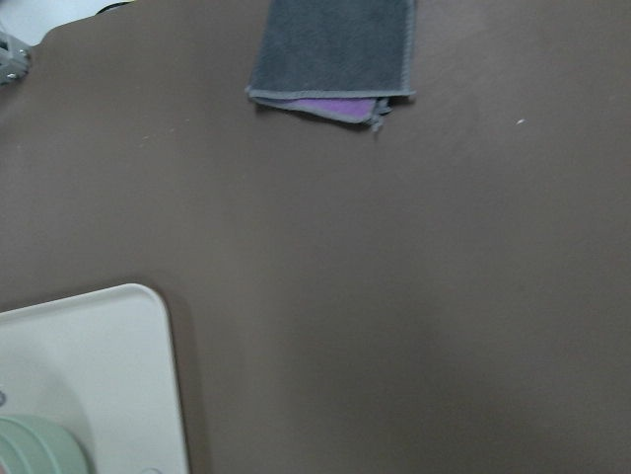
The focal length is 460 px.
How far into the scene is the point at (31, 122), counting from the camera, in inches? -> The depth is 17.8 inches.
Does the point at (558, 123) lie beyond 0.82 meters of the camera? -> No.
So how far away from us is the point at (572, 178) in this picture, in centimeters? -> 32.6 centimeters.
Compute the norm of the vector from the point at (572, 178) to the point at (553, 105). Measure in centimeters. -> Close to 5.6 centimeters.
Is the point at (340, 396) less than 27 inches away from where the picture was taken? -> Yes.
